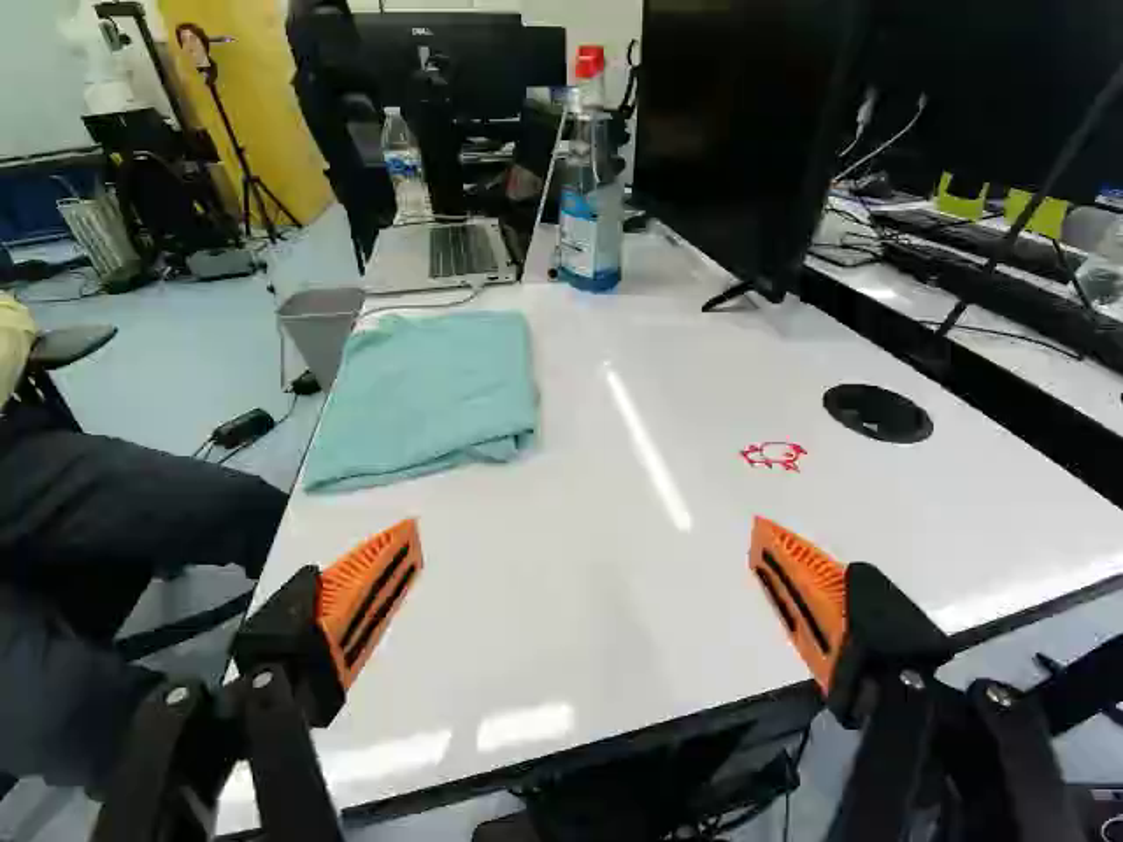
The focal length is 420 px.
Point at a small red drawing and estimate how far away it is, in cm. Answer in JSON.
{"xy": [774, 458], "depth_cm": 33.5}
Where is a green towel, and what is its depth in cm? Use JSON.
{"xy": [430, 397], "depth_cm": 38.6}
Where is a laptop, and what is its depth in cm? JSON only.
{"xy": [444, 256], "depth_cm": 68.5}
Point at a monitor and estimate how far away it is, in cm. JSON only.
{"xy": [744, 139], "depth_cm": 47.9}
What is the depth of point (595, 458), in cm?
33.5
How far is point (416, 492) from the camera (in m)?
0.306
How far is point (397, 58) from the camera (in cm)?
122.5
